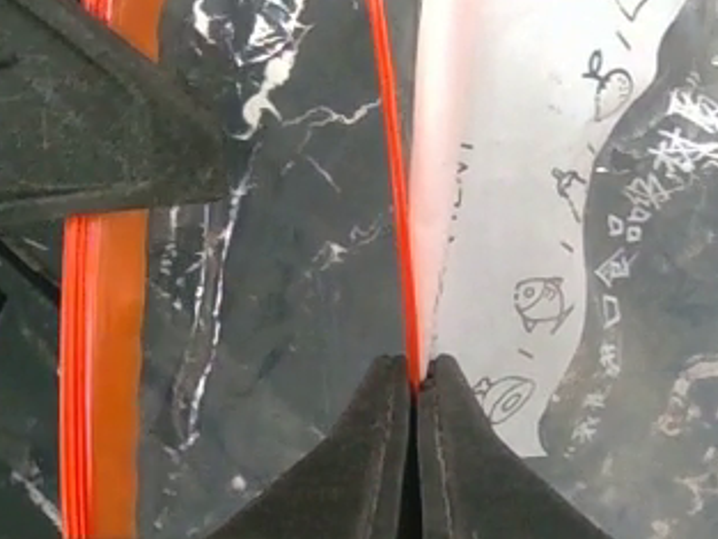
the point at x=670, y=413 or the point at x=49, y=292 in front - the point at x=670, y=413
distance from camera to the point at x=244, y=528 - 8.4 cm
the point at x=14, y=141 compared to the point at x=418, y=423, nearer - the point at x=418, y=423
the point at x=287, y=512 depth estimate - 8.8 cm
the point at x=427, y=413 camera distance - 11.8 cm
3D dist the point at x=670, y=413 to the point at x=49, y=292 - 22.8 cm
